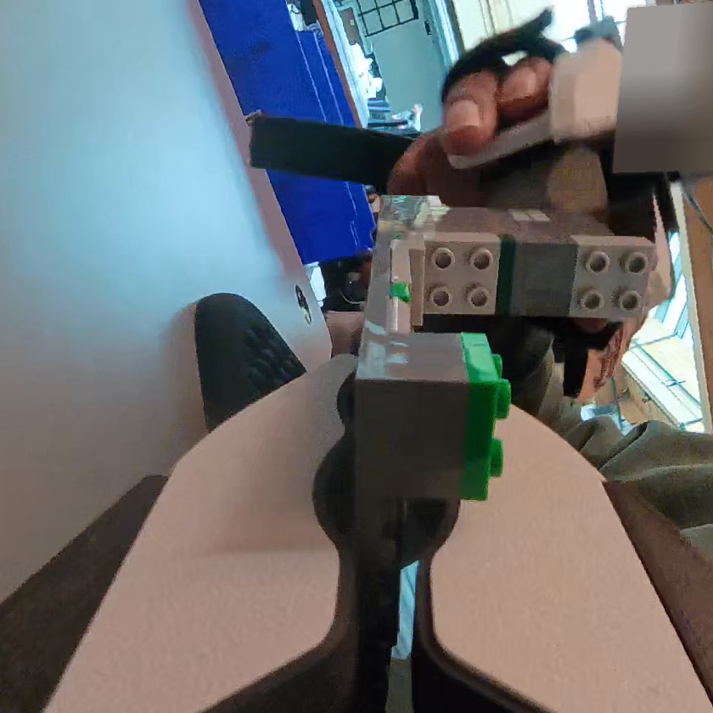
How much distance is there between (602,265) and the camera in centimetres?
14.4

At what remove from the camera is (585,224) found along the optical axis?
155mm

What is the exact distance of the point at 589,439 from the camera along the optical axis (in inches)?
17.68

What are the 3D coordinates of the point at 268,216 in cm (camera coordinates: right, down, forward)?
(-6.9, -10.9, 57.7)

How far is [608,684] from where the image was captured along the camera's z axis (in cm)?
6.4

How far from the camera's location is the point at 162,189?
34.5cm

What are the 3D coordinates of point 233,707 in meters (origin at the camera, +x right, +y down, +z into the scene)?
(-0.011, 0.034, 0.063)

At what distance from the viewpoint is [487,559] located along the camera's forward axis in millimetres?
79

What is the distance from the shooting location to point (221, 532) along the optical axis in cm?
8.4

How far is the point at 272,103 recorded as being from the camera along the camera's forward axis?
0.681 metres

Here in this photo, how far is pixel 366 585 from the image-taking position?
90mm
